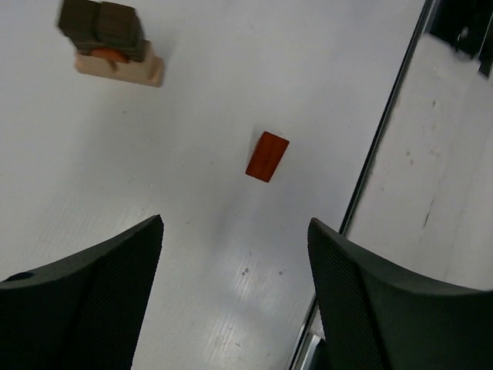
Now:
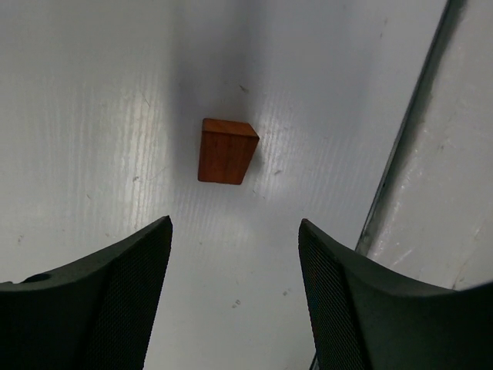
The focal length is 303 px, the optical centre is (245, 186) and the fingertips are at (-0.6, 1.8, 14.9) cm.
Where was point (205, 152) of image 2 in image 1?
[257, 151]
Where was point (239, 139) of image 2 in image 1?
[279, 141]
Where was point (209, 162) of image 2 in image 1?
[257, 157]
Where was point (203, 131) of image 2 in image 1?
[261, 138]
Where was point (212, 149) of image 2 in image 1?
[263, 146]
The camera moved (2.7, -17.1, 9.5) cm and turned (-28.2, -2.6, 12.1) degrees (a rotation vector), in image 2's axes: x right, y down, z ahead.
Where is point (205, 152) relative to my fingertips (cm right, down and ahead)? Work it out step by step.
Match in image 1: (257, 151)
Lens distortion: small
With the camera's turn undone = (257, 151) rotated by (28.2, 2.6, -12.1) degrees = (247, -28)
Parallax in y = -28 - 152 = -180 px
Pixels from centre = -28 - 186 = -214 px
Depth = (focal length · move down - pixels from centre · move ahead) / parallax = (303 · (-17.1) - (-214) · 9.5) / (-180) = (-5181.3 - (-2033)) / (-180) = -3148.3 / (-180) = 17.5 cm
Right of the camera = (x - centre x) · depth / focal length = (205 - 245) · 17.5 / 303 = -2.3 cm
Down from the camera = (y - centre y) · depth / focal length = (152 - 186) · 17.5 / 303 = -2.0 cm
Offset = (right, down, depth) - fingertips = (-2.3, -2.0, 17.5) - (-0.6, 1.8, 14.9) = (-1.7, -3.8, 2.6) cm
Between the fingers? no
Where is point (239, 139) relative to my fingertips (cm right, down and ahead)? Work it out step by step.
Match in image 1: (279, 141)
Lens distortion: small
With the camera's turn undone = (279, 141) rotated by (28.2, 2.6, -12.1) degrees = (272, -49)
Parallax in y = -49 - 139 = -188 px
Pixels from centre = -49 - 186 = -235 px
Depth = (focal length · move down - pixels from centre · move ahead) / parallax = (303 · (-17.1) - (-235) · 9.5) / (-188) = (-5181.3 - (-2232.5)) / (-188) = -2948.8 / (-188) = 15.7 cm
Right of the camera = (x - centre x) · depth / focal length = (239 - 245) · 15.7 / 303 = -0.3 cm
Down from the camera = (y - centre y) · depth / focal length = (139 - 186) · 15.7 / 303 = -2.4 cm
Offset = (right, down, depth) - fingertips = (-0.3, -2.4, 15.7) - (-0.6, 1.8, 14.9) = (0.3, -4.2, 0.8) cm
Between the fingers? no
